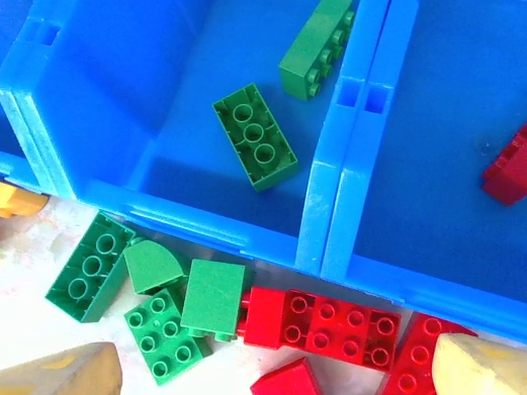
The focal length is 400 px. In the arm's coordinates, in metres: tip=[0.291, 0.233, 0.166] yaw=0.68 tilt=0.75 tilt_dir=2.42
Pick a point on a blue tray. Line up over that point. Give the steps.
Blue tray: at (204, 221)
Going straight down, the gripper lands at: (314, 339)
Error right in the picture ≈ -0.053 m
Error up in the picture ≈ 0.061 m
Picture right, in the arm's axes = (cos(yaw), sin(yaw)) = (cos(0.68), sin(0.68)) = (0.778, 0.629)
Picture up, in the arm's axes = (-sin(yaw), cos(yaw)) = (-0.629, 0.778)
Move = error right · picture right + error up · picture up = -0.053 · (0.778, 0.629) + 0.061 · (-0.629, 0.778) = (-0.080, 0.014) m
Target = tip + move = (0.291, 0.233) + (-0.080, 0.014) = (0.211, 0.247) m
Length of the move = √((-0.080)² + 0.014²) = 0.081 m
Lined up already (within 0.02 m)? 0.081 ≥ 0.02, so no
